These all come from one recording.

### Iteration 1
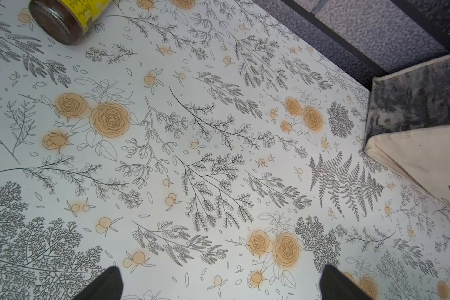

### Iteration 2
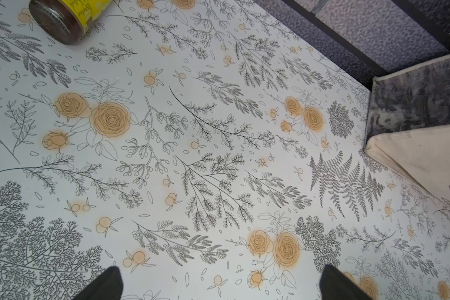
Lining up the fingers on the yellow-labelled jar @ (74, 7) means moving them 14.0 centimetres left and 12.2 centimetres up.
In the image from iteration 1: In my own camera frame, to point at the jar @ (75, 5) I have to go up.
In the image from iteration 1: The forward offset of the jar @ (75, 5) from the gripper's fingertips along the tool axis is 18.2 centimetres.
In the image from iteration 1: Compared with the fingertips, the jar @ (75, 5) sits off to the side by 14.1 centimetres left.
